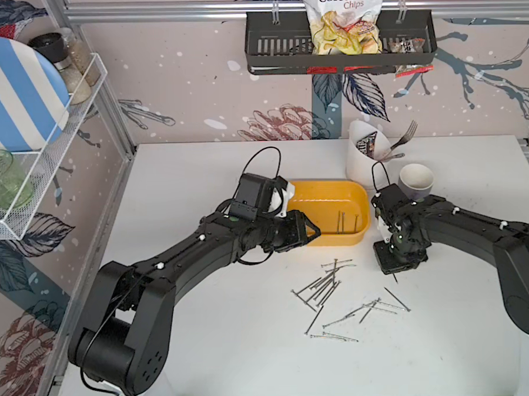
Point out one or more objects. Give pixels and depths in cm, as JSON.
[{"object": "steel nail", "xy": [385, 288], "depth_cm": 95.2}, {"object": "steel nail pile", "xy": [315, 295], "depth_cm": 94.2}, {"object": "steel nail bottom", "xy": [314, 336], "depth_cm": 88.2}, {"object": "dark lid spice jar", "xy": [60, 47], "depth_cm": 80.4}, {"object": "blue white striped plate", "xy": [0, 93], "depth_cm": 73.8}, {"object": "steel nail long diagonal", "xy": [363, 306], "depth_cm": 92.5}]
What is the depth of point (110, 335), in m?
0.48
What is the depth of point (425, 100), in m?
1.20
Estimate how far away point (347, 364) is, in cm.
86.9
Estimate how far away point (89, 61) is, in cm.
89.0
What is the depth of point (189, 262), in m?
0.56
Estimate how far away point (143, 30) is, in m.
1.03
